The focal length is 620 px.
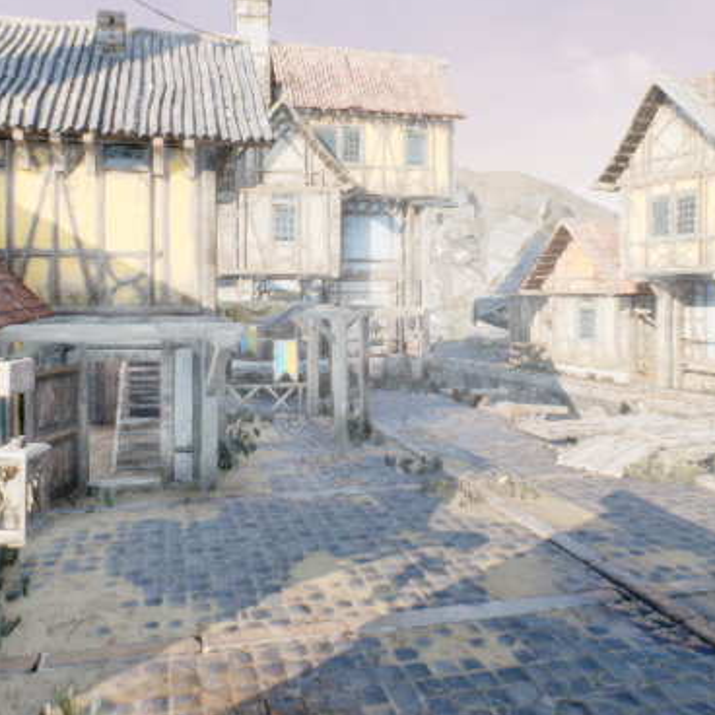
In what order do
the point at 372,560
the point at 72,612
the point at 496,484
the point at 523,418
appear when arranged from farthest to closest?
the point at 523,418 → the point at 496,484 → the point at 372,560 → the point at 72,612

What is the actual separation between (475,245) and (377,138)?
37.6m

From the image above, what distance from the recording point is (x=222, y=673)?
5644mm

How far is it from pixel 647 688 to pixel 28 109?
1073 cm

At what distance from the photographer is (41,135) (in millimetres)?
9123

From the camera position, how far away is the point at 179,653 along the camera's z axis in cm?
589

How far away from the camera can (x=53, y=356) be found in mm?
9821

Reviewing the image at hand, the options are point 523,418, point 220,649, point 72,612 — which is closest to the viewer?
point 220,649

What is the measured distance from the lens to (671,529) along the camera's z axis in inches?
373

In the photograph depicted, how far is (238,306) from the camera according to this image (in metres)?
13.2

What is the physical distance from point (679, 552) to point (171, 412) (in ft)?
24.9

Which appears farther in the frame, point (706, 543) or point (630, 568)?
point (706, 543)

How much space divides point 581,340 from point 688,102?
10115 mm

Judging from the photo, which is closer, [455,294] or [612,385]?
[612,385]

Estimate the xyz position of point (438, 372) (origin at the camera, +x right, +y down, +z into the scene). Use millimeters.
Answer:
(3890, 553, 31937)

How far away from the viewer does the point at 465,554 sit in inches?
329

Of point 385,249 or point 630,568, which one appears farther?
point 385,249

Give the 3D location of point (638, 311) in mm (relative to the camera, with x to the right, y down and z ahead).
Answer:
(10207, -1836, 23874)

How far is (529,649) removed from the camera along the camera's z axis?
6.26 metres

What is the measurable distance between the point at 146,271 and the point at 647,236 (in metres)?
17.1

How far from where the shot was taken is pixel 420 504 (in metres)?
10.2

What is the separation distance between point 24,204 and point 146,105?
261cm

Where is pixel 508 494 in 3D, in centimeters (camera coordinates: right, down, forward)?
(238, 215, 1064)
